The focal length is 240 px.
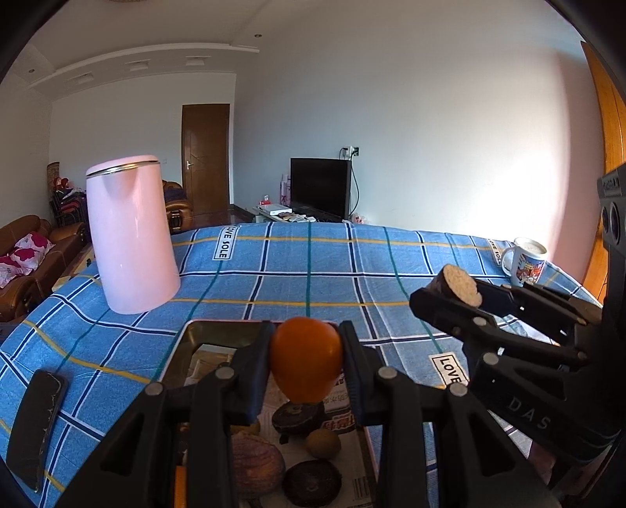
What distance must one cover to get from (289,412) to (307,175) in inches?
77.23

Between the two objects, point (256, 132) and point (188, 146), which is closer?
point (256, 132)

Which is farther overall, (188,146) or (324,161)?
(188,146)

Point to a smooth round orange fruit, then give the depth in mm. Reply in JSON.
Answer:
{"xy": [306, 359], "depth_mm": 92}

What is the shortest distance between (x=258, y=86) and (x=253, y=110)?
379 millimetres

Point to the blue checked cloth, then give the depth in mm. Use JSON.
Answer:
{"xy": [313, 273], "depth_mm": 394}

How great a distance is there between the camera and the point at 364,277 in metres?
0.393

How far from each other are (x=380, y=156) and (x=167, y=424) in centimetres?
172.8

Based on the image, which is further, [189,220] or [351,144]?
[189,220]

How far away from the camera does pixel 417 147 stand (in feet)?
3.985

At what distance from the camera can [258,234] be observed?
0.440 meters

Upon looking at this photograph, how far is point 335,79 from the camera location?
1.554m

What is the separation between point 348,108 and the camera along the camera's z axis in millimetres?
1554

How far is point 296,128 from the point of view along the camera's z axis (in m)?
2.167

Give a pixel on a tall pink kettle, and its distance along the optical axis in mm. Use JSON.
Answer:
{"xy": [130, 234], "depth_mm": 248}

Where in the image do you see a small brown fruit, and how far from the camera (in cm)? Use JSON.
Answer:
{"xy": [323, 442], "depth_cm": 12.9}

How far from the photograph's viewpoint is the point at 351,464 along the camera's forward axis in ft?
0.413

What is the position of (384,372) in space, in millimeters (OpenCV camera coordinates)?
(28, 37, 77)

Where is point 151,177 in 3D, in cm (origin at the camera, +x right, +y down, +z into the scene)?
(-20.6, -12.0, 25.3)

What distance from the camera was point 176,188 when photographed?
3.057 m

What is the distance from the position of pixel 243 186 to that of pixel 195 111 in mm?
1691

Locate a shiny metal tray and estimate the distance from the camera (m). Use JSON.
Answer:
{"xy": [183, 344], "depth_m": 0.192}
